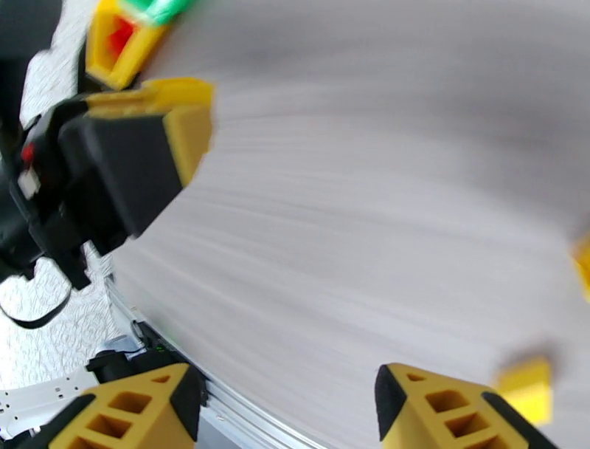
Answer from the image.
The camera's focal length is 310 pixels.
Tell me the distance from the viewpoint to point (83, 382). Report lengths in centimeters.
30.0 cm
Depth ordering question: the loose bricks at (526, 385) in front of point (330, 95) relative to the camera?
yes
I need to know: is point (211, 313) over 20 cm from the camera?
yes
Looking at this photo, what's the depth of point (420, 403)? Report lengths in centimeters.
6.3 cm
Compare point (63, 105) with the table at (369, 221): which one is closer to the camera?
point (63, 105)
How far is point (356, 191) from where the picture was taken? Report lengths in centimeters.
20.2 cm
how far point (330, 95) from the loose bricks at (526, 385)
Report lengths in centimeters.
22.7 cm
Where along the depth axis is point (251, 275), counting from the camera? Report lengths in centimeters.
28.1 cm
